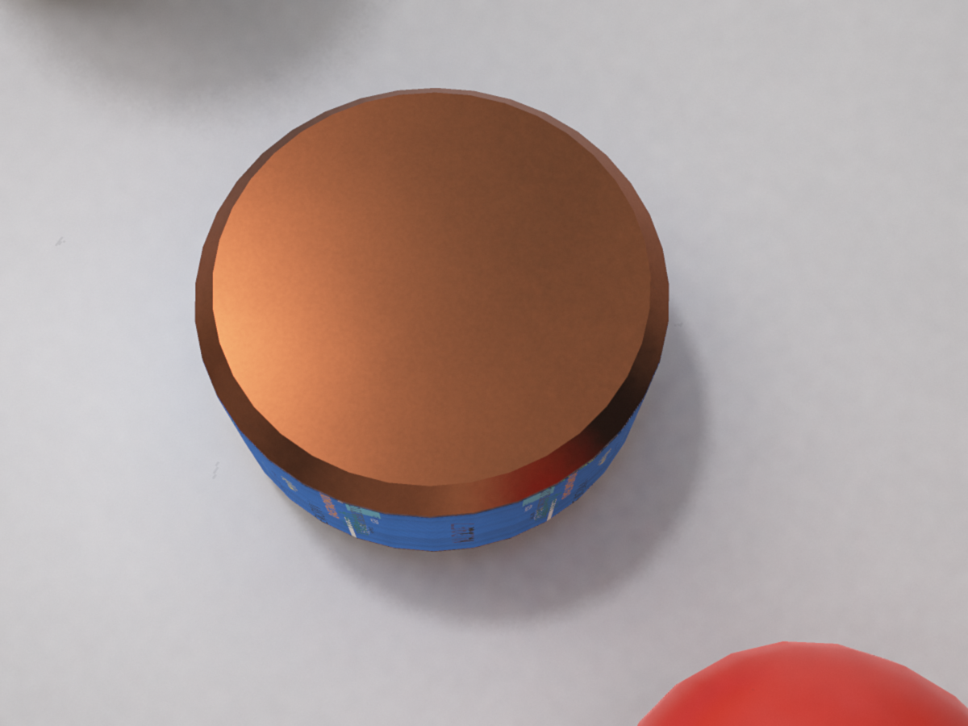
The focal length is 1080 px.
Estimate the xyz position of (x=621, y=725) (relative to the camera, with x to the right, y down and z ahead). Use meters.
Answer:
(0.025, 0.066, 0.196)

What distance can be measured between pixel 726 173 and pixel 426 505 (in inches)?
4.36

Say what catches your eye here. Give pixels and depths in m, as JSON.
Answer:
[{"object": "can", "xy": [432, 315], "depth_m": 0.188}]

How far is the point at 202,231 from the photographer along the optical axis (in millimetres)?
233

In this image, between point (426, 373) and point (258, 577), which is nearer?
point (426, 373)

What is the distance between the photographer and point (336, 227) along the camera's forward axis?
194 millimetres

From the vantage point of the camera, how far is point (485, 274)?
0.191 m

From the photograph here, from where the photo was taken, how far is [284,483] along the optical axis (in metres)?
0.193

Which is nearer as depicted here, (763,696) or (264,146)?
(763,696)

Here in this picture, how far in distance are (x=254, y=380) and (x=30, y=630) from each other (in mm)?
67

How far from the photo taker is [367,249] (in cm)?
19.2

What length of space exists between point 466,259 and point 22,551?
0.101 meters

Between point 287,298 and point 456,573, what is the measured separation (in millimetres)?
61

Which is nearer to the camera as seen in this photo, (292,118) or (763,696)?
(763,696)

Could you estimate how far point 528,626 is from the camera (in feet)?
0.664

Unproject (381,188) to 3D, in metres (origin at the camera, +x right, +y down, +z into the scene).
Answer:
(-0.019, -0.032, 0.197)

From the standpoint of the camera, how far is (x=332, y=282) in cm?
19.0

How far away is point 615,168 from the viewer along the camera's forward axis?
20.3 centimetres
